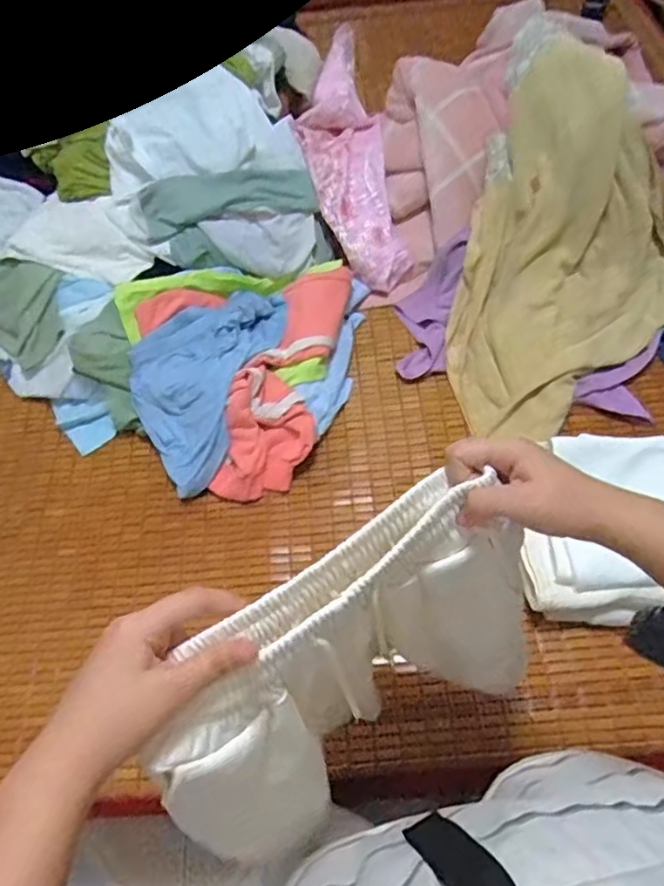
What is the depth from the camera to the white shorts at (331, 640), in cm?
46.0
